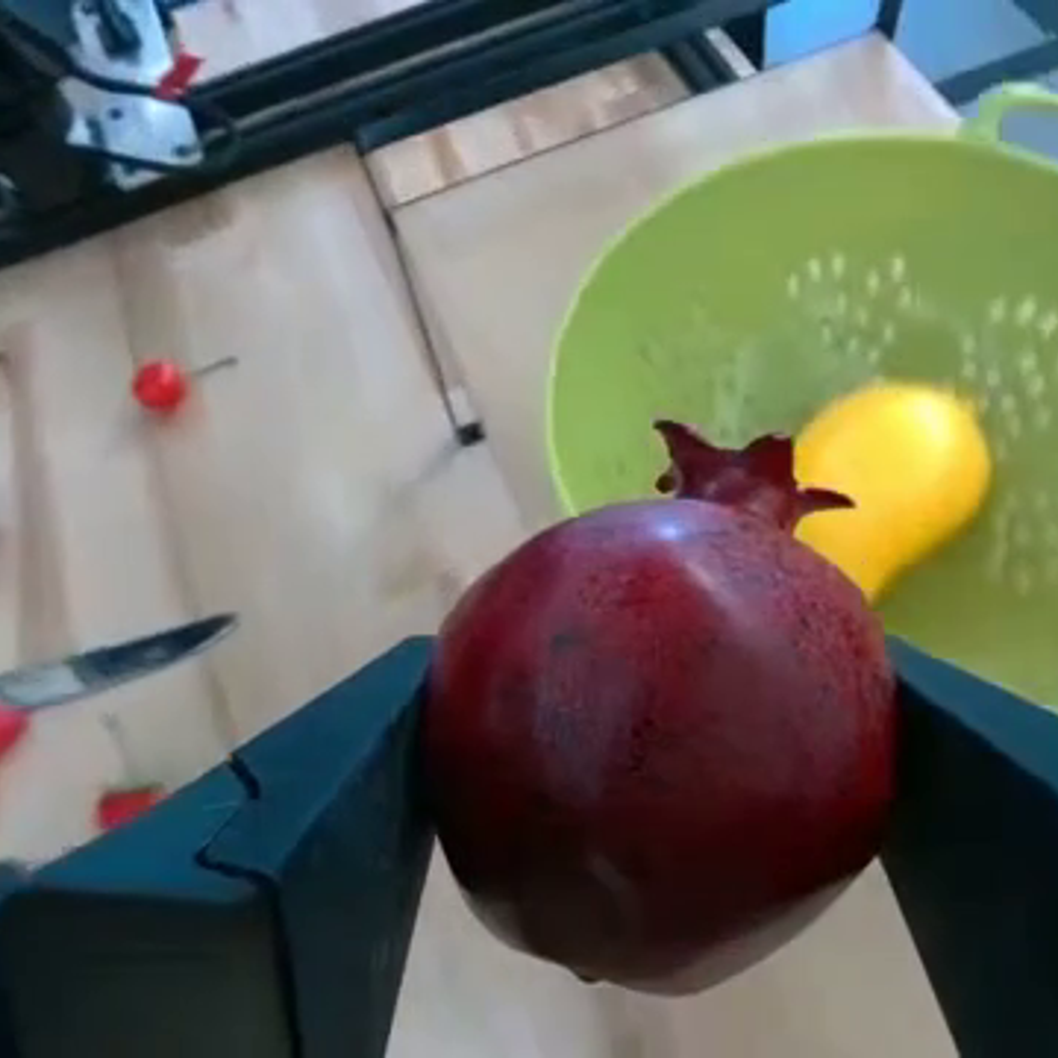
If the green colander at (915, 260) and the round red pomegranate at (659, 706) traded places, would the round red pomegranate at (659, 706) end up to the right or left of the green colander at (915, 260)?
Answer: Right.
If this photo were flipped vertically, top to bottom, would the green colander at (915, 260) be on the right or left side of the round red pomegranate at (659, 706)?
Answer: Right.
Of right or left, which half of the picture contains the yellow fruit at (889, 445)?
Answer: Right.
